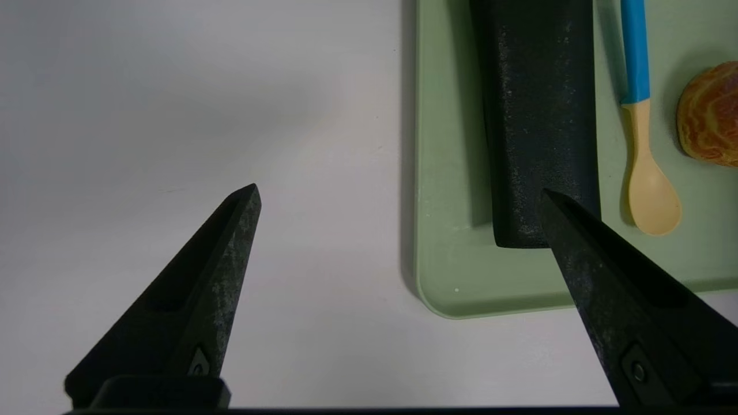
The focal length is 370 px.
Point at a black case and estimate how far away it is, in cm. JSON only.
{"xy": [531, 32], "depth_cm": 21.3}
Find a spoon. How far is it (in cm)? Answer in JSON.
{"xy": [654, 202], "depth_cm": 28.3}
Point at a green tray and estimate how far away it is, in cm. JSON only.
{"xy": [480, 278], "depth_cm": 27.0}
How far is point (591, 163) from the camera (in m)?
0.232
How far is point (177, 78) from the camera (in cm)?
21.6
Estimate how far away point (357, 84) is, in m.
0.235
